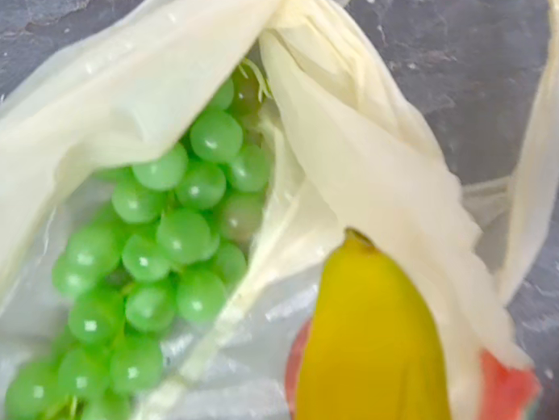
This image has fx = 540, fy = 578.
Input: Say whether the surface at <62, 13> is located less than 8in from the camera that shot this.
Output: no
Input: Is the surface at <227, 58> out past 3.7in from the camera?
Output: yes
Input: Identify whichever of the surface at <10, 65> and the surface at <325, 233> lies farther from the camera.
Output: the surface at <10, 65>
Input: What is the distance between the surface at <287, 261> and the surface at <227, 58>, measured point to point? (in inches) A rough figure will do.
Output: ~4in
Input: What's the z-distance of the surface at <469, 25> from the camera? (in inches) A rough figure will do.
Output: ~10in
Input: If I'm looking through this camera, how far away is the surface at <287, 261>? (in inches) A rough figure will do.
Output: ~10in
